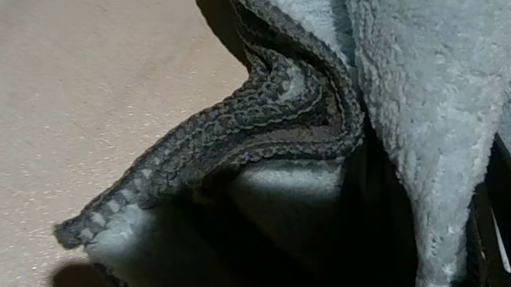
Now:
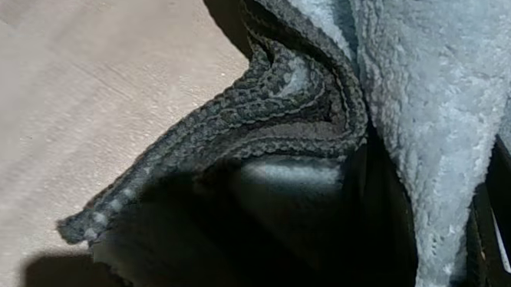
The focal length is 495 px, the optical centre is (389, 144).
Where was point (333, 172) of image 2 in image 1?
moved
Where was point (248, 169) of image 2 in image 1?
moved
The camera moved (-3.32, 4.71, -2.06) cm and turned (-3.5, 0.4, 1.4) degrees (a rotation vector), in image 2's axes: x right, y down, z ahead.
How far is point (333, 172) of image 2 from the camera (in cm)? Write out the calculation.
Same point in image 1: it moved, so can't triangulate
Estimated depth ≈ 11.7 cm
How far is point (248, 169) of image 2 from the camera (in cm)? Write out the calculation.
Same point in image 1: it moved, so can't triangulate
Estimated depth ≈ 11.6 cm
